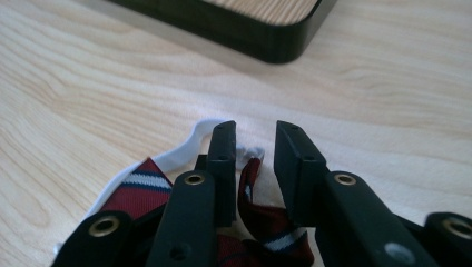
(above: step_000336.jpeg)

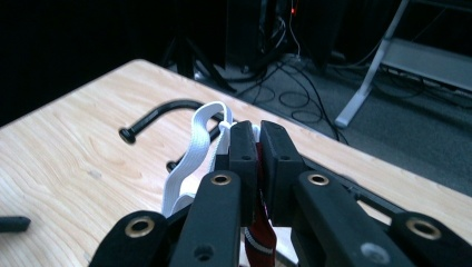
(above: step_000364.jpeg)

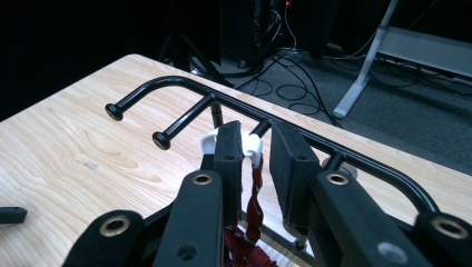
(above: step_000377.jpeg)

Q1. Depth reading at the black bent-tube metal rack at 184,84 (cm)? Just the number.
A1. 17.9

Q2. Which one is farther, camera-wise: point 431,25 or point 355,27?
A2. point 355,27

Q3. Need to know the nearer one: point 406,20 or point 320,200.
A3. point 320,200

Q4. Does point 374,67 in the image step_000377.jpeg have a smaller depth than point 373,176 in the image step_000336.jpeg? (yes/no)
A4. no

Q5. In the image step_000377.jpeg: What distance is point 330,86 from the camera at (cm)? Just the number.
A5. 152.9

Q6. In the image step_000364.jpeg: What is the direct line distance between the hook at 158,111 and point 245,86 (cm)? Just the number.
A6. 146.5

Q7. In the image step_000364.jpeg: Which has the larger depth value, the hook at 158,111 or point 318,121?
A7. point 318,121

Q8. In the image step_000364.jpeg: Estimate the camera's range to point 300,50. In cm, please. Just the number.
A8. 180.3

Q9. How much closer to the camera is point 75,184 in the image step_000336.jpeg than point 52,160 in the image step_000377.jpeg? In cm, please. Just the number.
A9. 24.8

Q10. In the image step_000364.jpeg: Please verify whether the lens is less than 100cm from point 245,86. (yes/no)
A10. no

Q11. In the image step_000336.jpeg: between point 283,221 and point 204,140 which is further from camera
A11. point 204,140

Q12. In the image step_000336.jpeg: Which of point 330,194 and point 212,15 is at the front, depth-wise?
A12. point 330,194

